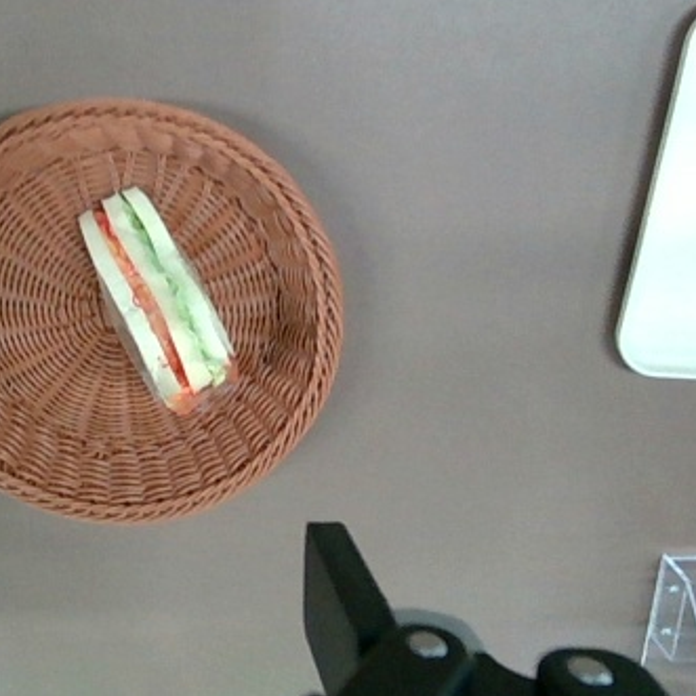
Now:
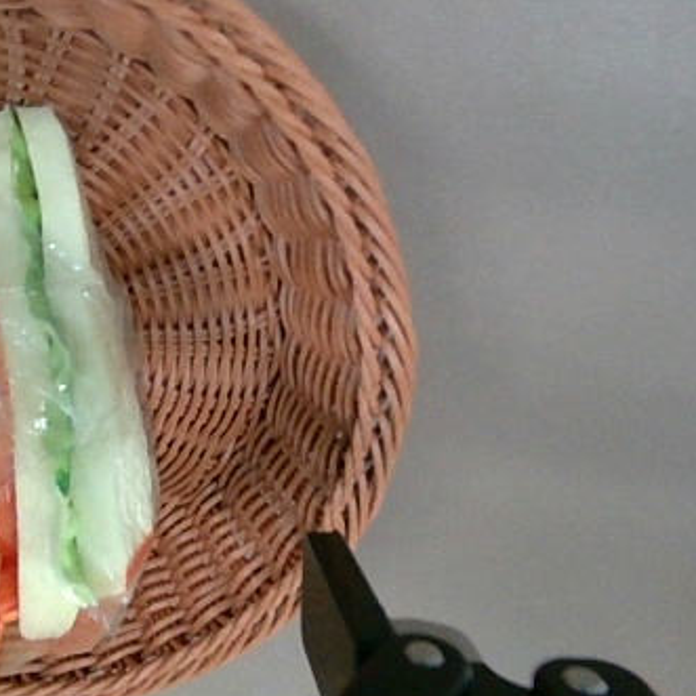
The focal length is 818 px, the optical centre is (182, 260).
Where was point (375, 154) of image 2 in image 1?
[292, 168]
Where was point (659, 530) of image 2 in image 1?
[511, 326]
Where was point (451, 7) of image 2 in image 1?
[305, 92]
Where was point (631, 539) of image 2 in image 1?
[498, 335]
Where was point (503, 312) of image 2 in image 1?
[382, 229]
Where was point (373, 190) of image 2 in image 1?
[288, 181]
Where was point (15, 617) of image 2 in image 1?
[187, 384]
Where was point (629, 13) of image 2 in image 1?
[386, 72]
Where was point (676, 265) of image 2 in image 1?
[457, 181]
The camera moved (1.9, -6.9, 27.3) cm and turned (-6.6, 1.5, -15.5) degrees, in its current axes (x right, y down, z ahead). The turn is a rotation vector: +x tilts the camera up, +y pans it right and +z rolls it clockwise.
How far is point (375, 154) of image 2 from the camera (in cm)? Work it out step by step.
In image 1: (292, 168)
Lens distortion: small
Without the rotation = (292, 168) rotated by (6.6, -1.5, 15.5) degrees = (306, 103)
Shift in x = 306 - 375 = -69 px
Pixels from centre = 306 - 182 = 124 px
Depth = (focal length · move right - pixels from centre · move ahead) / shift = (818 · 1.9 - 124 · 27.3) / (-69) = (1554.2 - 3385.2) / (-69) = -1831 / (-69) = 26.5 cm
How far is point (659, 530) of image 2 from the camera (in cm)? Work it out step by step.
In image 1: (511, 326)
Lens distortion: small
Without the rotation = (511, 326) rotated by (6.6, -1.5, 15.5) degrees = (467, 314)
Shift in y = 314 - 530 = -216 px
Pixels from centre = 314 - 260 = 54 px
Depth = (focal length · move down - pixels from centre · move ahead) / shift = (818 · (-6.9) - 54 · 27.3) / (-216) = (-5644.2 - 1474.2) / (-216) = -7118.4 / (-216) = 33.0 cm
